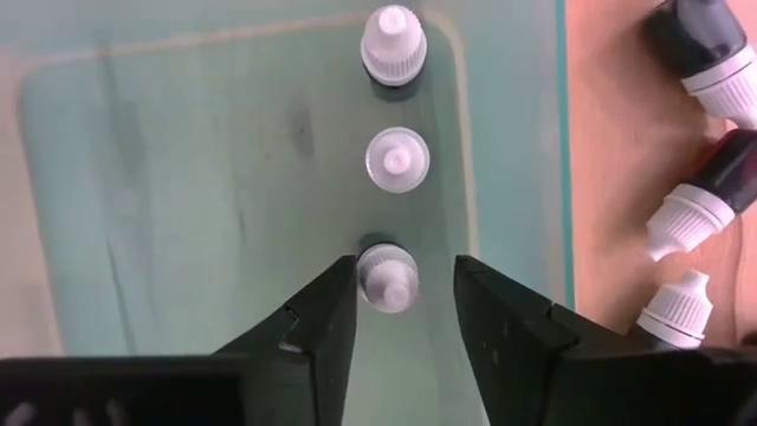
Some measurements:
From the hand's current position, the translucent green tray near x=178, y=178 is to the left.
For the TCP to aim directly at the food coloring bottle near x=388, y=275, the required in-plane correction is 0.7 centimetres left and 0.1 centimetres up.
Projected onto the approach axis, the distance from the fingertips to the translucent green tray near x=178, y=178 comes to 4.4 centimetres.
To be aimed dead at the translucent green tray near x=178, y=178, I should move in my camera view up.
